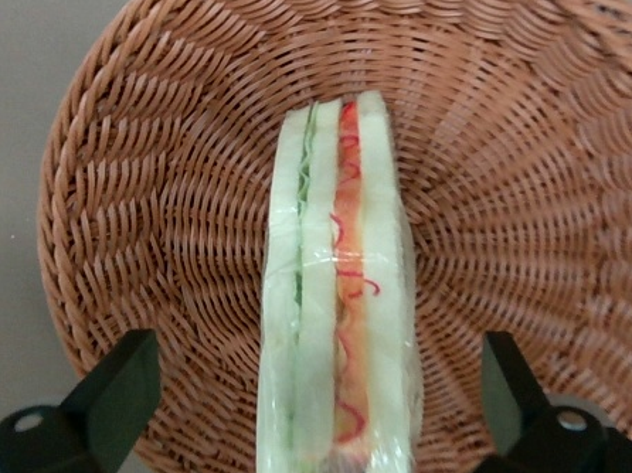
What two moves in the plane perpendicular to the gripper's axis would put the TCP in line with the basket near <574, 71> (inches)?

It's 3.9 in right and 3.1 in up in the gripper's frame.

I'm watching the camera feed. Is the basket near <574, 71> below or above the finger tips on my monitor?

In the photo, the basket near <574, 71> is above the finger tips.

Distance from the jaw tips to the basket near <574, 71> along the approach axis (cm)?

The basket near <574, 71>: 7.9 cm.

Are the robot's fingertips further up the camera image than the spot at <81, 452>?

Yes.

